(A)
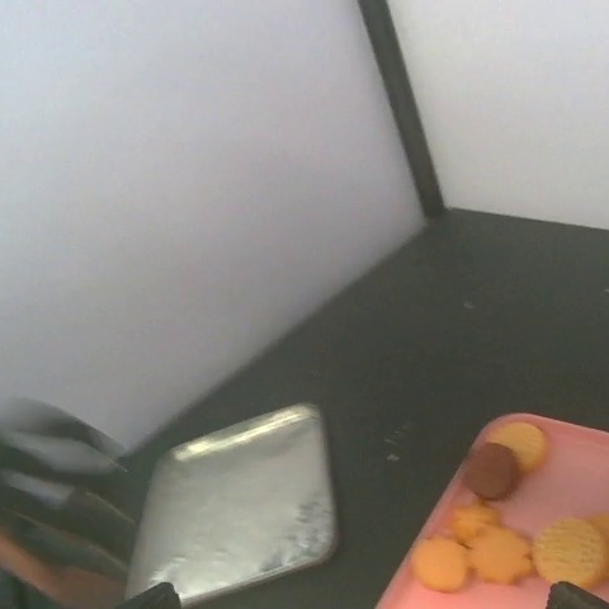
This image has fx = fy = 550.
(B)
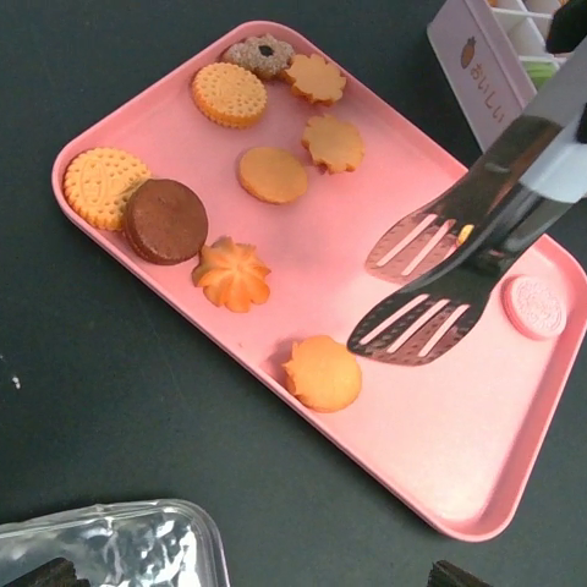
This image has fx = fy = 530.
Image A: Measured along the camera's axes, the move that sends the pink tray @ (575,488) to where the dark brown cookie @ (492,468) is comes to 0.059 m to the left, 0.011 m up and 0.012 m forward.
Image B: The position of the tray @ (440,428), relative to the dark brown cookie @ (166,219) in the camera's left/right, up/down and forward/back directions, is 0.147 m to the right, 0.112 m down and 0.025 m forward.
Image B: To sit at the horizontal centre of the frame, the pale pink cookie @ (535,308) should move left.
